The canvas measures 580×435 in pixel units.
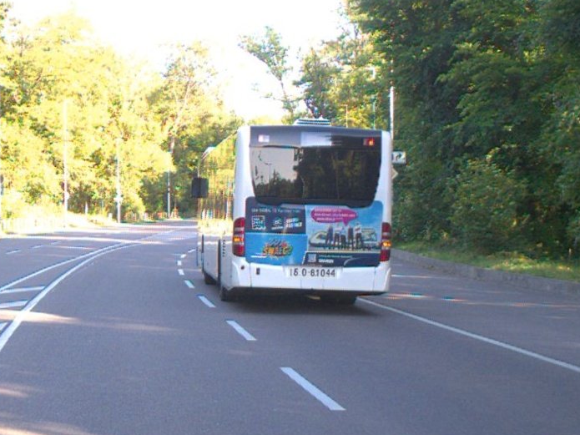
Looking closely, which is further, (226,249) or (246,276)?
(226,249)

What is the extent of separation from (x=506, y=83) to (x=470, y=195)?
5.26 meters

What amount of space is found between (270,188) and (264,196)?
21 cm

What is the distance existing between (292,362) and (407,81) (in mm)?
33903

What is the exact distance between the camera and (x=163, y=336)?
57.9ft

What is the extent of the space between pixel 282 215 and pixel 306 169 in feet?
2.50

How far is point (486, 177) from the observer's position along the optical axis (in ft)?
132

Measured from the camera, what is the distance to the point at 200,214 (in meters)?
32.1

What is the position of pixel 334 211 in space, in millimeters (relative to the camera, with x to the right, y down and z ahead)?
(663, -83, 20952)

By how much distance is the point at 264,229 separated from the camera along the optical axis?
68.4ft

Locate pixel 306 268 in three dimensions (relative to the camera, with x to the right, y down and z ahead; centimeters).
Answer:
(24, 75, 2090)

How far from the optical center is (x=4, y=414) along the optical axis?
412 inches

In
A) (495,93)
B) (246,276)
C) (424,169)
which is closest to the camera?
(246,276)

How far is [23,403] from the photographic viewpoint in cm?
1102

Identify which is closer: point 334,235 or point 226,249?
point 334,235

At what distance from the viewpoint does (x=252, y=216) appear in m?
20.8

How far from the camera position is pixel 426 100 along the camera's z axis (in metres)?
47.3

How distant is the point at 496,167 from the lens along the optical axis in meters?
40.3

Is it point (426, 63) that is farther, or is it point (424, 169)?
point (424, 169)

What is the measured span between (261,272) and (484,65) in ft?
77.0

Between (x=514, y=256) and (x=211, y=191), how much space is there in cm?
1361

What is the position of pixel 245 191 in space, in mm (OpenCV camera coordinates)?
(-677, -378, 20797)

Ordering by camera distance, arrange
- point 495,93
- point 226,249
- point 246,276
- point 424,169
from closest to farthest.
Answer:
point 246,276, point 226,249, point 495,93, point 424,169
